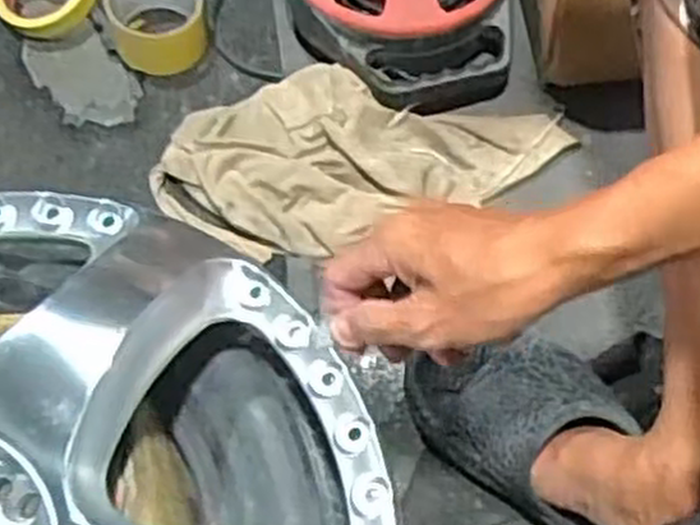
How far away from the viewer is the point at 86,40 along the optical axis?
920 mm

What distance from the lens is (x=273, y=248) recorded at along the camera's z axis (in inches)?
30.50

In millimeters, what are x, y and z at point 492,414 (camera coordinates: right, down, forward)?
(97, 103, 630)

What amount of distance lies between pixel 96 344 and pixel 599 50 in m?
0.461

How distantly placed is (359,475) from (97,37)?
23.57 inches

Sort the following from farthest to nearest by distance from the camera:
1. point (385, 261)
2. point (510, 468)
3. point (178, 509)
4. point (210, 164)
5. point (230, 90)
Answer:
point (230, 90), point (210, 164), point (510, 468), point (178, 509), point (385, 261)

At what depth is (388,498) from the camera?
0.461 meters

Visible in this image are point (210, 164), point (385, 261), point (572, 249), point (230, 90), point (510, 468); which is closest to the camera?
point (572, 249)

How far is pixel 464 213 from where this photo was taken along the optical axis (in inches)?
17.20

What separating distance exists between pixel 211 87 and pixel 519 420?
0.436 metres

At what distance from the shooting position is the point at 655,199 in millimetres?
373

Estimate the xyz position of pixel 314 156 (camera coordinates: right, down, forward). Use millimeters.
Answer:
(-28, -87, 778)

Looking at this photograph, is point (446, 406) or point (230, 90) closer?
point (446, 406)

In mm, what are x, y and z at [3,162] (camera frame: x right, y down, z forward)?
(-289, -83, 830)

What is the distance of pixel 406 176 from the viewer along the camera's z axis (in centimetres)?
77.2

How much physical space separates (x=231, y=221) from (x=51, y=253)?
21.0 centimetres

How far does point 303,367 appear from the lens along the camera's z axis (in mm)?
496

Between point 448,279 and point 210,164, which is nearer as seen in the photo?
point 448,279

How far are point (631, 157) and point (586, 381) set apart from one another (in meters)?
0.257

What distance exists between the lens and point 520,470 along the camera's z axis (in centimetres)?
61.0

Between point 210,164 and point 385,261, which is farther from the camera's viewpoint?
point 210,164

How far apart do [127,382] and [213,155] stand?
1.170 ft

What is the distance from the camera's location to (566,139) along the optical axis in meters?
0.801
